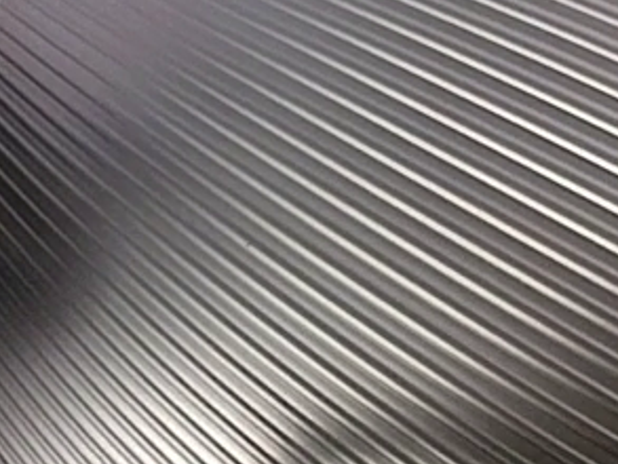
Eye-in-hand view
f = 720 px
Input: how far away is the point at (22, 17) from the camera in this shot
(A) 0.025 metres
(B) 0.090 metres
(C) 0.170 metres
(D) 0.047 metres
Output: (C)
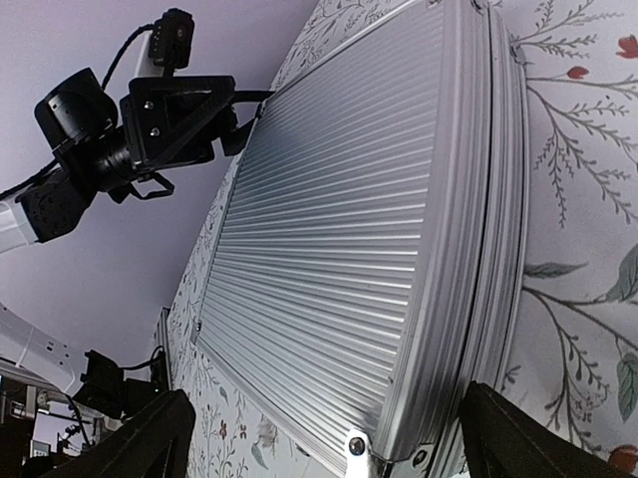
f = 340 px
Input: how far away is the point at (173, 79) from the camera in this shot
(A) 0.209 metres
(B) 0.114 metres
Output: (A)
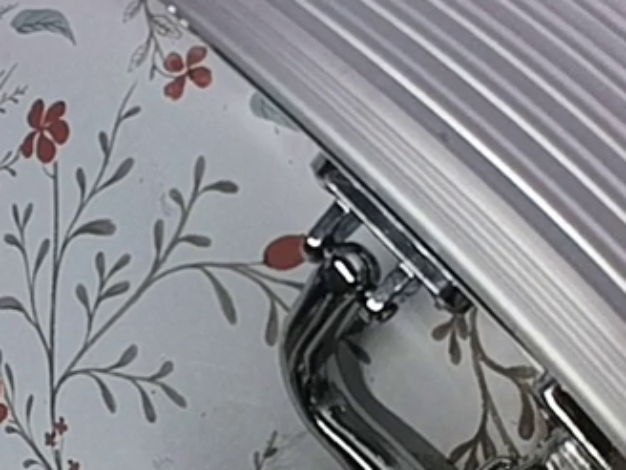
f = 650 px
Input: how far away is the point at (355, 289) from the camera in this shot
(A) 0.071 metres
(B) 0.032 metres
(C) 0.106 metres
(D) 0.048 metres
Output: (C)
